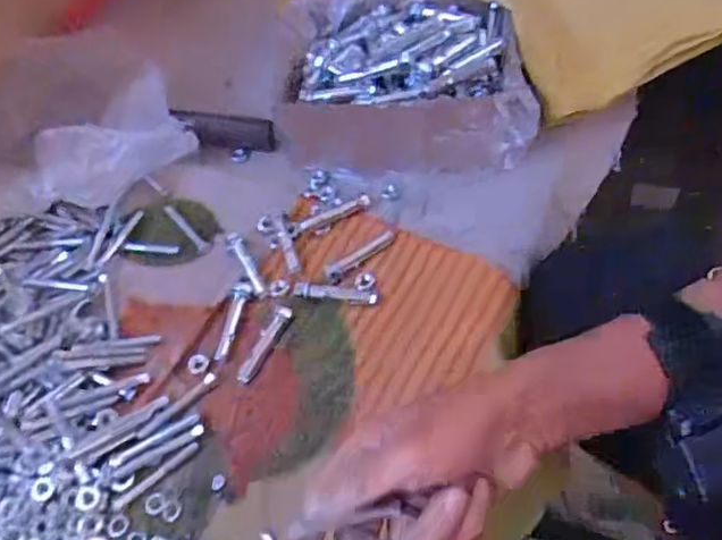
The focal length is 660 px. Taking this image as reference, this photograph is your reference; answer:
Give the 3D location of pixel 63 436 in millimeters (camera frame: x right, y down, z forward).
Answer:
(-182, 101, 401)

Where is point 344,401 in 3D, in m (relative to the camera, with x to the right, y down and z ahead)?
(-0.010, 0.083, 0.416)

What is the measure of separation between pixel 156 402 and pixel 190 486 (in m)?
0.059

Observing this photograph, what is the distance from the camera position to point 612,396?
1.052ft

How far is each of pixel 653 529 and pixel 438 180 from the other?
39.8 centimetres

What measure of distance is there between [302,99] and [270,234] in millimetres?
102

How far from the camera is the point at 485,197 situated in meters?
0.493

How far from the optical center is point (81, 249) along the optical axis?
491 millimetres

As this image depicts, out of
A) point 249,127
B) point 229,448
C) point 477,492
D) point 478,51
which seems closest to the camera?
point 477,492

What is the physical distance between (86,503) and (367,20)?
38.6cm

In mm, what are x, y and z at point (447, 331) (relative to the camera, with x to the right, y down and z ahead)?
(57, 40, 432)

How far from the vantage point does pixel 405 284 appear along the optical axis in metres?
0.451

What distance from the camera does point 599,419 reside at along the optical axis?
1.064 ft

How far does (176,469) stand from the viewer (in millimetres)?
397

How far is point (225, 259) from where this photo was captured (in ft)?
1.555

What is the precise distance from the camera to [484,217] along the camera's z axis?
0.494 metres

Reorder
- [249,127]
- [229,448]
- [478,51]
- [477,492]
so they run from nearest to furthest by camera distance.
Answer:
[477,492], [229,448], [478,51], [249,127]

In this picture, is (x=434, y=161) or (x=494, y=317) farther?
(x=434, y=161)

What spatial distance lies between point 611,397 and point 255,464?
0.678 feet

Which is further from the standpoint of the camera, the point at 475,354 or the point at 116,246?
the point at 116,246

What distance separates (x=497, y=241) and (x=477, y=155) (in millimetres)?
66

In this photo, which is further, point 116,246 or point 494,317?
point 116,246

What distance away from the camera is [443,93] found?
1.490ft
